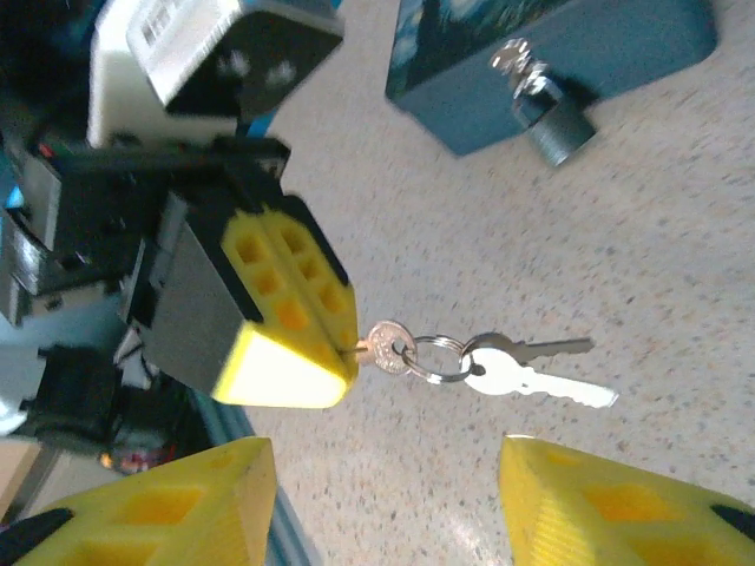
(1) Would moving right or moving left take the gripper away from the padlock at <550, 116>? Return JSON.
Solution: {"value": "left"}
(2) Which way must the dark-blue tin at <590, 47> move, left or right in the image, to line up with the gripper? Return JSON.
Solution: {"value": "left"}
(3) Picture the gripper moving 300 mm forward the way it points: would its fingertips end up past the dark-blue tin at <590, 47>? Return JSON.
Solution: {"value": true}
